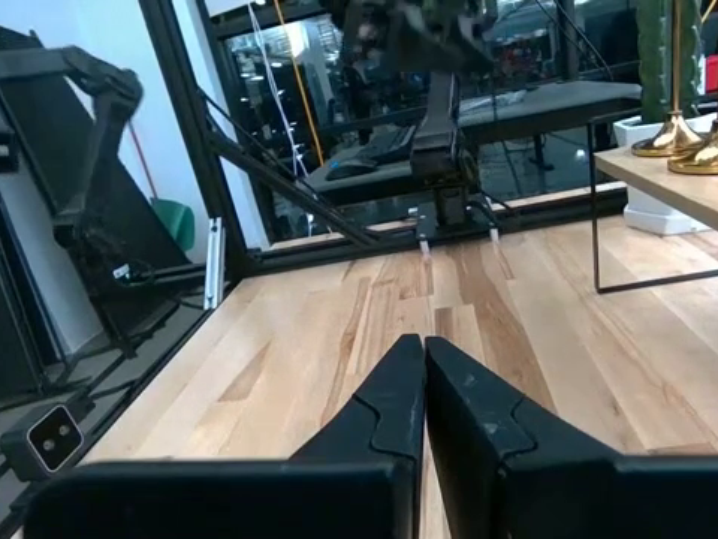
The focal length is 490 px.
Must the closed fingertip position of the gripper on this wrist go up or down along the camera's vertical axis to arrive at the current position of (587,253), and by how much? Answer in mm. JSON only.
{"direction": "up", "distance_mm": 39}

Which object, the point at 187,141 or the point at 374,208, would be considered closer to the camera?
the point at 187,141

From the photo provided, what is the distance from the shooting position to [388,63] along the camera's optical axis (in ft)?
1.514

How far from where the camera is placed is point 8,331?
2556 millimetres

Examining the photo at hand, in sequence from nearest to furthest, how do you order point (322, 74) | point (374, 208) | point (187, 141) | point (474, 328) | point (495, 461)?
point (495, 461)
point (474, 328)
point (187, 141)
point (374, 208)
point (322, 74)

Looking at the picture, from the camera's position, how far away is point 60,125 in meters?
2.700

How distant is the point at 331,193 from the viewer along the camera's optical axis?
113.8 centimetres

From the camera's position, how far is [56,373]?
2.767 m

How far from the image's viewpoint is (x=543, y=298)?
0.514 m

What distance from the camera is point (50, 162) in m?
2.604

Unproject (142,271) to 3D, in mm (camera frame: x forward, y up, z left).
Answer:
(910, -4, 395)

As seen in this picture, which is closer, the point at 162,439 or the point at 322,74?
the point at 162,439

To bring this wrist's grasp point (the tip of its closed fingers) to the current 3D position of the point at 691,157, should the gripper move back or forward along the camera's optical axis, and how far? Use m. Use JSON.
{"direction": "forward", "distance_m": 0.231}

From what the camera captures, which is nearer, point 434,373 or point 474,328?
point 434,373

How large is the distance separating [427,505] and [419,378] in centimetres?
25.8

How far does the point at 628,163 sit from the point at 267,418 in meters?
0.377

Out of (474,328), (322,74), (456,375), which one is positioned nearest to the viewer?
(456,375)

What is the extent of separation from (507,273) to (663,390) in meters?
0.271

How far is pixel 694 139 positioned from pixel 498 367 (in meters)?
0.245

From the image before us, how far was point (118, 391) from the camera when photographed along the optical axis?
1.711 ft

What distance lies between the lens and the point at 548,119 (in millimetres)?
990

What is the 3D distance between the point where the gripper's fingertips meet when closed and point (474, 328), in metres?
0.398

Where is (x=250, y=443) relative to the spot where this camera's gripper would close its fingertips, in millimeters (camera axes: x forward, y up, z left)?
(294, -125, 105)

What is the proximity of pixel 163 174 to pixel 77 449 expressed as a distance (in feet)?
10.832

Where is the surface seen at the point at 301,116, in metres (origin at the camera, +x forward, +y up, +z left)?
(3.656, 1.147, 0.424)

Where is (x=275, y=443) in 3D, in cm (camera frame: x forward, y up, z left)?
(39.5, -14.1, 6.7)

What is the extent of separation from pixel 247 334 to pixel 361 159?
2.414 feet
